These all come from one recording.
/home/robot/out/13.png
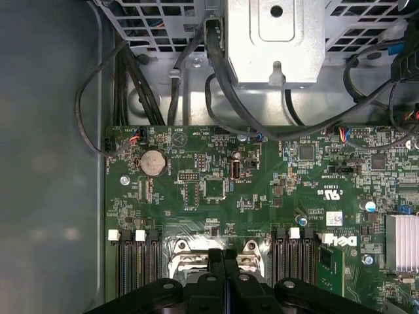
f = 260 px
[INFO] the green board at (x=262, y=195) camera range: 208 millimetres.
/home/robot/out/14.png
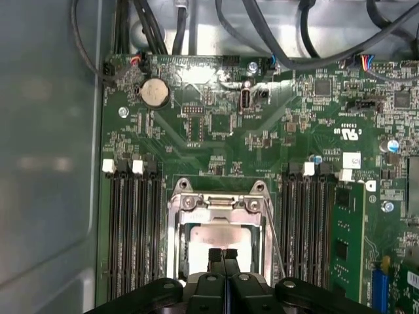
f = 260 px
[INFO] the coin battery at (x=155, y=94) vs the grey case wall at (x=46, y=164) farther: The coin battery.
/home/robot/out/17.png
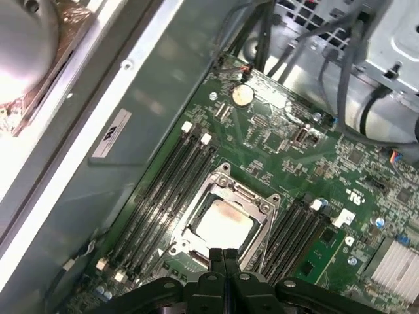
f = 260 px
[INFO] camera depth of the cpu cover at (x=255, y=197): 241 millimetres.
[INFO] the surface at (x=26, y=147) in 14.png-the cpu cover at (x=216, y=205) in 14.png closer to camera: The surface at (x=26, y=147) in 14.png.
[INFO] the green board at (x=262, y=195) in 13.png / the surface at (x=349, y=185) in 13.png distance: 71 millimetres.
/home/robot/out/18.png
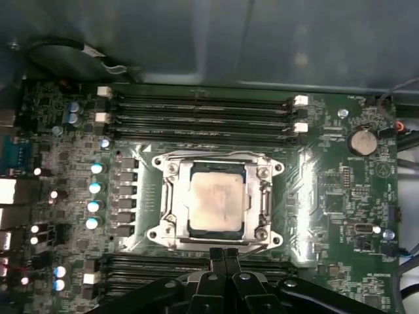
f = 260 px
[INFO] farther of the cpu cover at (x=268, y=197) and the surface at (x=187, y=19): The cpu cover at (x=268, y=197).
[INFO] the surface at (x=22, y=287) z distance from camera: 193 millimetres.
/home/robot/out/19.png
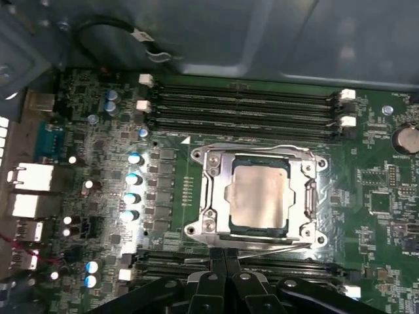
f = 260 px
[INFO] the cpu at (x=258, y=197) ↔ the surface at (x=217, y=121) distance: 64 millimetres.
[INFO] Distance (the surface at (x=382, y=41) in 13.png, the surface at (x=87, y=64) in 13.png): 218 millimetres.
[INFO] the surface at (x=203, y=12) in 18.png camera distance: 125 millimetres.
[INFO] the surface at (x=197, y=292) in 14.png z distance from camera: 101 millimetres.
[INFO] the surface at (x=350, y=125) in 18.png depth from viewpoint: 207 millimetres.
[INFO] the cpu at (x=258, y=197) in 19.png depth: 183 millimetres.
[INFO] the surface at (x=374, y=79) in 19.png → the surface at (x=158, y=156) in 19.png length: 173 millimetres.
